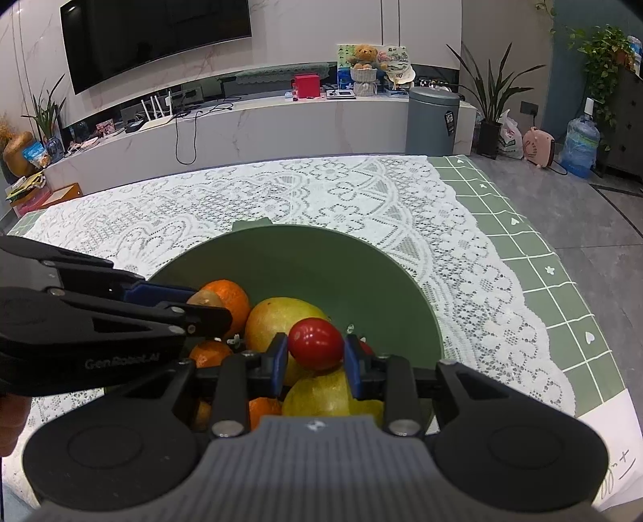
What's the distance to the spot at pixel (90, 298) from the camera position? Tell me briefly. -> Roughly 0.10 m.
What is the depth value of the spot at pixel (558, 189)? Tell me briefly. -> 1.28 m or so.
Does the gap between the lens and the spot at pixel (213, 78) exceed 0.77 m? -> Yes.
Please verify whether the lens is less than 0.64 m from the spot at pixel (304, 115). -> No.
